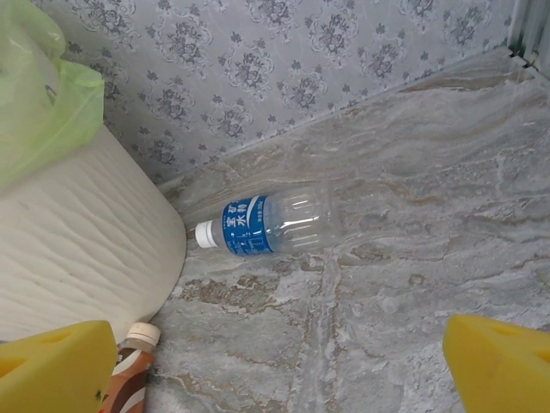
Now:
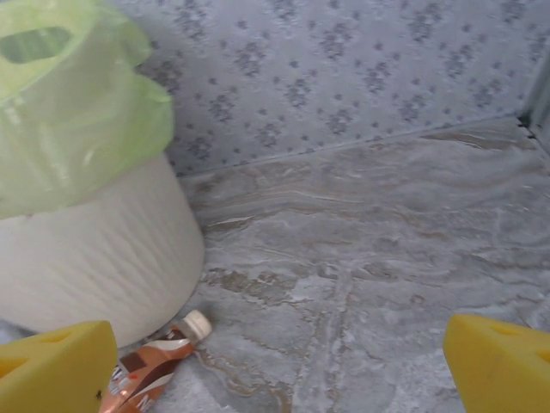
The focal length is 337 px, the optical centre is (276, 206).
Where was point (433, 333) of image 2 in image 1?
[439, 316]
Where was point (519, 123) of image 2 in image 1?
[511, 53]
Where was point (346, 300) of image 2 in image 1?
[336, 293]
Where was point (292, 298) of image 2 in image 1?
[276, 301]
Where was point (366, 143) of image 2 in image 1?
[341, 111]
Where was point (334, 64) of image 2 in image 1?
[282, 29]
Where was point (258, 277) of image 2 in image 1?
[237, 283]
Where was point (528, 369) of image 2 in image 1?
on the gripper
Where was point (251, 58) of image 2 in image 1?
[186, 41]
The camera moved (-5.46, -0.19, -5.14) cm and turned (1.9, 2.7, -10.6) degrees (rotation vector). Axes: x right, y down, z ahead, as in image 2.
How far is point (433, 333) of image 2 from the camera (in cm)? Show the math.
Same point in image 1: (439, 316)
Lens distortion: small
Without the rotation = (439, 316) rotated by (-1.9, -2.7, 10.6) degrees = (398, 353)
Disparity in x = 398 - 433 = -35 px
Pixels from centre = 398 - 276 = 122 px
Depth = (focal length · move right - pixels from centre · move ahead) / disparity = (337 · (-5.46) - 122 · (-5.14)) / (-35) = (-1840.02 - (-627.08)) / (-35) = -1212.94 / (-35) = 34.7 cm
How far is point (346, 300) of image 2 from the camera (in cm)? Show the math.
Same point in image 1: (336, 293)
Lens distortion: small
Without the rotation = (336, 293) rotated by (-1.9, -2.7, 10.6) degrees = (302, 313)
Disparity in x = 302 - 346 = -44 px
Pixels from centre = 302 - 276 = 26 px
Depth = (focal length · move right - pixels from centre · move ahead) / disparity = (337 · (-5.46) - 26 · (-5.14)) / (-44) = (-1840.02 - (-133.64)) / (-44) = -1706.38 / (-44) = 38.8 cm
